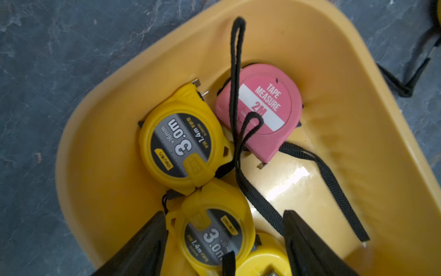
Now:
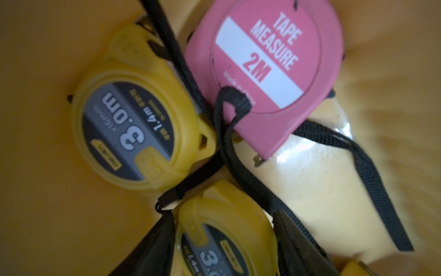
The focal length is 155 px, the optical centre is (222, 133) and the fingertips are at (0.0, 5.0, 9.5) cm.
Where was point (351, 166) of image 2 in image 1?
[318, 175]
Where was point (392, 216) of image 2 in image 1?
[350, 211]
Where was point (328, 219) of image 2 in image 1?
[309, 218]
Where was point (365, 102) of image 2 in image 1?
[319, 131]
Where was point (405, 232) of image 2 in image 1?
[361, 223]
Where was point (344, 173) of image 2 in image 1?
[314, 180]
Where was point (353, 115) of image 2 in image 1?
[314, 140]
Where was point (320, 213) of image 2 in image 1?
[303, 213]
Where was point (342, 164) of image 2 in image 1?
[312, 173]
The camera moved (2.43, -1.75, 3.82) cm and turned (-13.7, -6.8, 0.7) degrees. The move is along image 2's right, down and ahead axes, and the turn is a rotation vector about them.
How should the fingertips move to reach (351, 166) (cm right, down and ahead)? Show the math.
In image 1: (318, 175)
Lens distortion: small
Corrected for the turn = (318, 175) rotated by (13.7, 6.8, -0.7) degrees = (342, 137)
Disparity in y = 137 - 166 = -29 px
Pixels from centre = 137 - 133 = 4 px
Depth = (focal length * move down - pixels from centre * move ahead) / disparity = (155 * (-1.75) - 4 * 3.82) / (-29) = (-271.25 - 15.28) / (-29) = -286.53 / (-29) = 9.9 cm
Right of the camera = (x - centre x) * depth / focal length = (351 - 222) * 9.9 / 155 = 8.2 cm
Down from the camera = (y - centre y) * depth / focal length = (166 - 133) * 9.9 / 155 = 2.1 cm
From the fingertips = (right, down, depth) - fingertips = (8.2, 2.1, 9.9) - (0.0, 5.0, 9.5) = (8.2, -2.9, 0.4) cm
Would closing now pinch that exact spot? no
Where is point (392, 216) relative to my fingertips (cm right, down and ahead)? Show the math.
In image 1: (350, 211)
Lens distortion: small
Corrected for the turn = (350, 211) rotated by (13.7, 6.8, -0.7) degrees = (371, 173)
Disparity in y = 173 - 216 = -43 px
Pixels from centre = 173 - 133 = 40 px
Depth = (focal length * move down - pixels from centre * move ahead) / disparity = (155 * (-1.75) - 40 * 3.82) / (-43) = (-271.25 - 152.8) / (-43) = -424.05 / (-43) = 9.9 cm
Right of the camera ~ 10.9 cm
Down from the camera ~ 5.0 cm
From the fingertips = (right, down, depth) - fingertips = (10.9, 5.0, 9.9) - (0.0, 5.0, 9.5) = (10.9, 0.0, 0.4) cm
Would closing now pinch that exact spot? no
